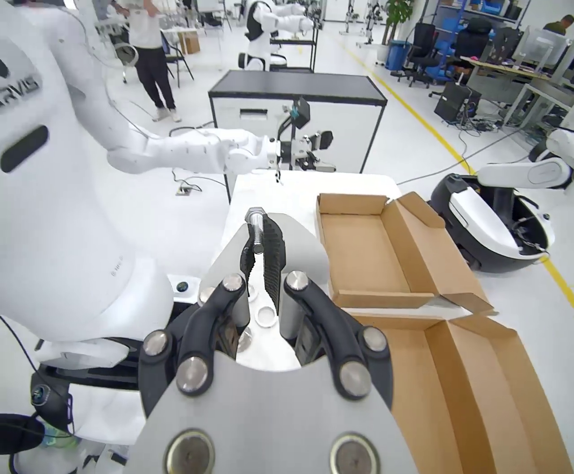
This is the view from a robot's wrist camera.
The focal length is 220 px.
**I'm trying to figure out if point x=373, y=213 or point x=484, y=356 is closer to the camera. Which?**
Point x=484, y=356, by the look of it.

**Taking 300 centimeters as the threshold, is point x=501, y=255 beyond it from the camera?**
No

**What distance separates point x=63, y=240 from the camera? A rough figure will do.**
28 centimeters or so.

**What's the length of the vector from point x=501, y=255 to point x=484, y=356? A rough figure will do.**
Straight line: 114 centimeters.

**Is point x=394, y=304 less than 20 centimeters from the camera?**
No

